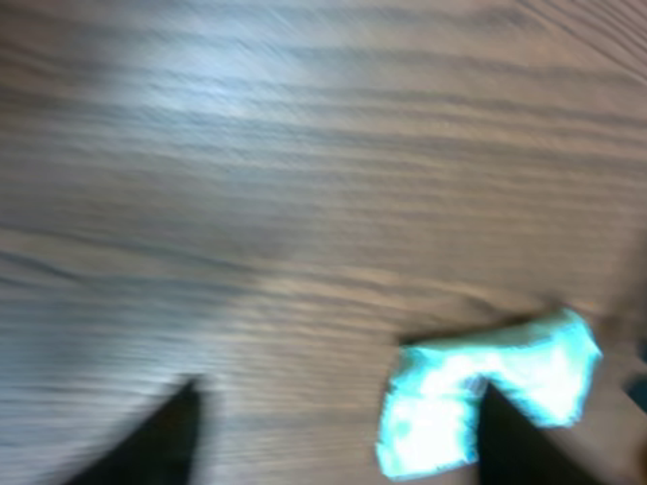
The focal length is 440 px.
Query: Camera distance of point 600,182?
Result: about 0.236m
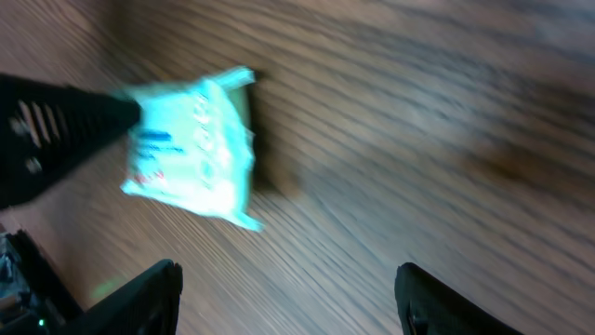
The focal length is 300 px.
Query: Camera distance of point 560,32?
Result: about 0.095m
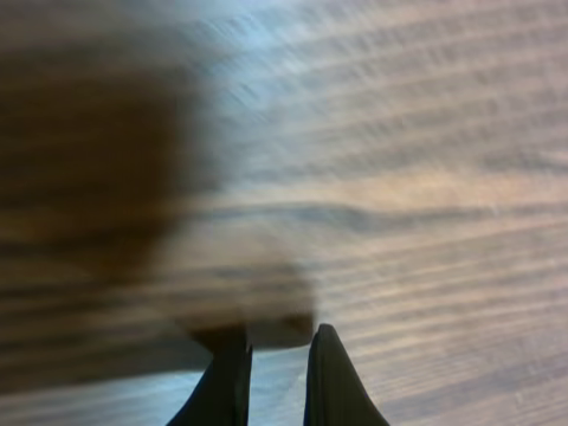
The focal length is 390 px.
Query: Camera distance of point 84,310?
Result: about 0.081m
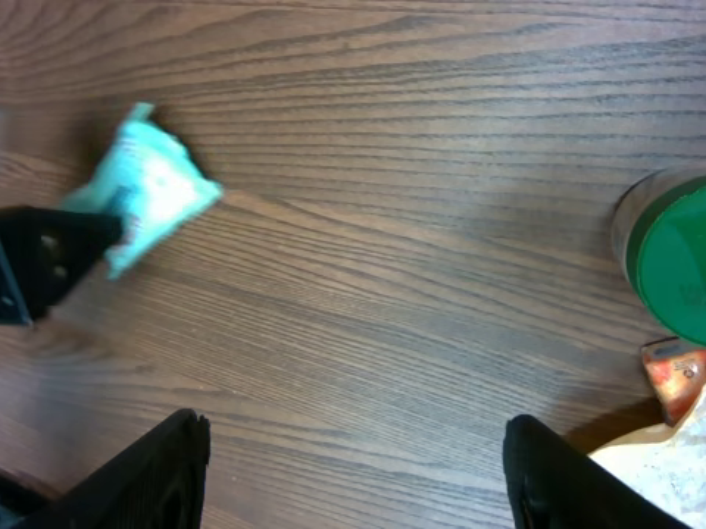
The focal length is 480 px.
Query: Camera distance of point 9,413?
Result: about 0.510m
